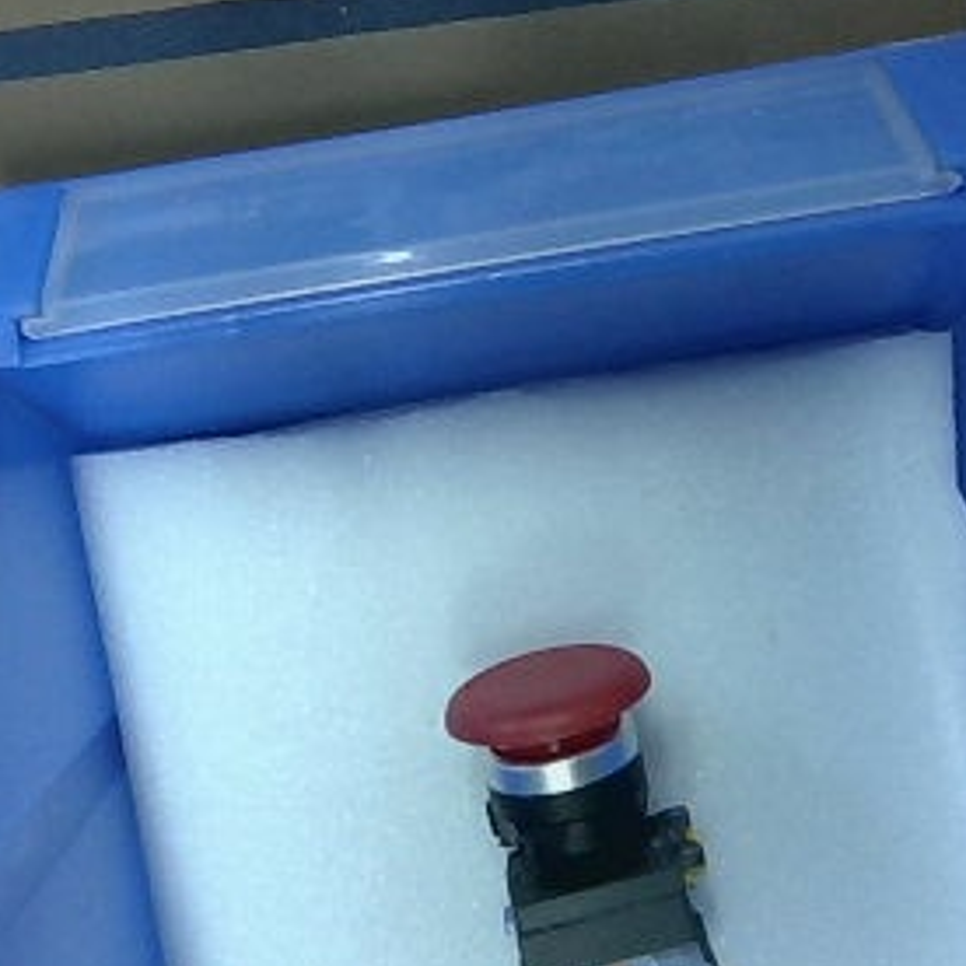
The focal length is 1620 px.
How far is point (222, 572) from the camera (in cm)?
31.3
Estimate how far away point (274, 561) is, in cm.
31.3
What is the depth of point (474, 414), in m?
0.308
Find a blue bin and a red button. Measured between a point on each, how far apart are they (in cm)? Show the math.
Blue bin: pixel (911, 187), depth ≈ 26.7 cm
Red button: pixel (547, 705), depth ≈ 28.4 cm
Difference in the image plane ≈ 10.5 cm
Depth difference = 28.4 − 26.7 = 1.7 cm
Straight-line distance = √(difference in the image plane² + depth difference²) = √(10.5² + 1.7²) = 10.6 cm
